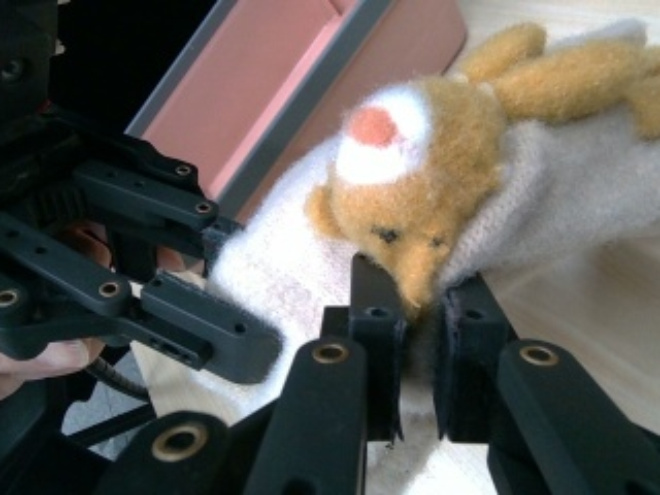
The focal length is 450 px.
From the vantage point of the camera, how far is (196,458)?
1.95 inches

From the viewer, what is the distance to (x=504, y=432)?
0.220 feet

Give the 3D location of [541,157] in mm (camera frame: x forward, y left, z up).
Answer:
(86, -42, 18)

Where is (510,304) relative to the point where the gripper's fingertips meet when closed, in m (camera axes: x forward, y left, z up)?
(0.105, -0.072, -0.022)

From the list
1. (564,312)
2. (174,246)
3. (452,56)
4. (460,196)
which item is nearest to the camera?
(460,196)

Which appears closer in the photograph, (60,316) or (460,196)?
(460,196)

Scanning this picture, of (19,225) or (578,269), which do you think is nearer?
(19,225)

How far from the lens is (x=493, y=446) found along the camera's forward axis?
71 millimetres

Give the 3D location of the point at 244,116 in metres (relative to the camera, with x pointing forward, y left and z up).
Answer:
(0.432, 0.080, 0.124)

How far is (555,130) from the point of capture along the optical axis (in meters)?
0.090

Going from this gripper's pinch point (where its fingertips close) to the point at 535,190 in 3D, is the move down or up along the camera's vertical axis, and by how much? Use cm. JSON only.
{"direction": "up", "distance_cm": 1.8}

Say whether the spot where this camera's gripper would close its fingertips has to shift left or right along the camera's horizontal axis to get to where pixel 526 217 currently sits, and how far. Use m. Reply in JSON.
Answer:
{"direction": "right", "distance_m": 0.023}

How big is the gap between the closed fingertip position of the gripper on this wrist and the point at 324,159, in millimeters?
37

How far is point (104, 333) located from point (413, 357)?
0.283 feet

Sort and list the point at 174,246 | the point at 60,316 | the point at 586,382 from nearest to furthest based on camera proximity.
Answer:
1. the point at 586,382
2. the point at 60,316
3. the point at 174,246

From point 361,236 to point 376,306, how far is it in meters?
0.020

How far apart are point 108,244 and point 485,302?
153 mm

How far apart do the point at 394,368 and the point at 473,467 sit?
0.154m

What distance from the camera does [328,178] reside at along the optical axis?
4.20 inches

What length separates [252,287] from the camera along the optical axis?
0.125 m

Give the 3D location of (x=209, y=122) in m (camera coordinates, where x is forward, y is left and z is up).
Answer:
(0.417, 0.109, 0.114)

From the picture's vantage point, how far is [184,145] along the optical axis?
413 millimetres

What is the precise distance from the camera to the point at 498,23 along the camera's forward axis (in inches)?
11.77

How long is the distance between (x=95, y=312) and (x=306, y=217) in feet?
0.201

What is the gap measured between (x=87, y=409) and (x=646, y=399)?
1.523 m

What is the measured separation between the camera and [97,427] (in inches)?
50.80
